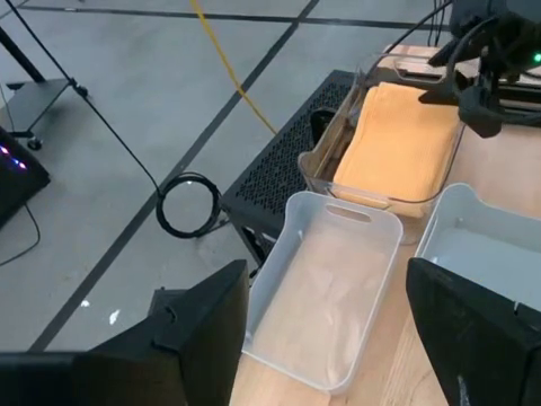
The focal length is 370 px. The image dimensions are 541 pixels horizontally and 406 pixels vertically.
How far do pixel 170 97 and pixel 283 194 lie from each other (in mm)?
1748

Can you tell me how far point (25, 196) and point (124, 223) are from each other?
28.69 inches

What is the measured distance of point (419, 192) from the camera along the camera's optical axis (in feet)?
1.466

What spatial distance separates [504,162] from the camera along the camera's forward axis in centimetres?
48.8

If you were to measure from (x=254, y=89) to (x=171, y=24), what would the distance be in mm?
1323

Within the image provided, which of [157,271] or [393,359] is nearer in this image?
[393,359]

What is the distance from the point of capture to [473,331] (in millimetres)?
71

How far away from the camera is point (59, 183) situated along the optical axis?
212.4cm

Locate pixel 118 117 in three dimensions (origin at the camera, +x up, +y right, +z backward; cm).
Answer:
(54.0, -95.8, -237.1)

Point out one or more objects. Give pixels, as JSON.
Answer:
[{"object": "clear bin", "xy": [325, 138]}]

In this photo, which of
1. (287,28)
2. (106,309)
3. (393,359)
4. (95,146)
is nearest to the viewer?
(393,359)

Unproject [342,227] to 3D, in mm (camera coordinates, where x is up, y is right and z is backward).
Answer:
(-31, 93, -466)

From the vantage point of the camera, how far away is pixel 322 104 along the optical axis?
105.4 cm

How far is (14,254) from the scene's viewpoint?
1.862 metres

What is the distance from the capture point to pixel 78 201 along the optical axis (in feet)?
6.513

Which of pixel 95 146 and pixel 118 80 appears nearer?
pixel 95 146

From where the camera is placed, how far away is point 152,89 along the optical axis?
2.471 meters

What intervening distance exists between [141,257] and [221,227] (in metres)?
0.379
